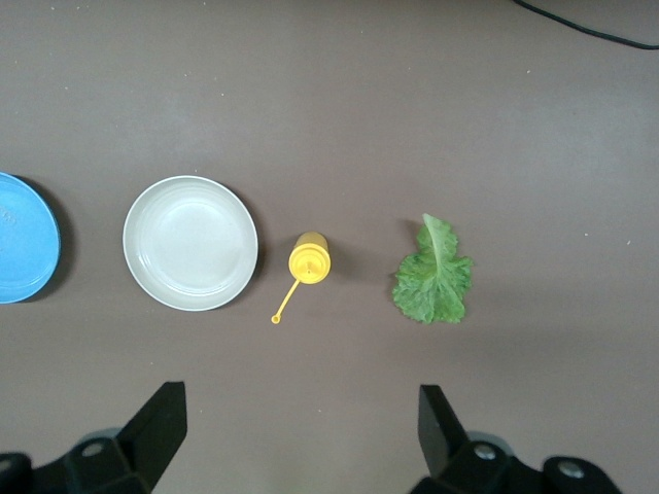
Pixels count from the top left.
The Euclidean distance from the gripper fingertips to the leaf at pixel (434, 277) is 0.442 metres.
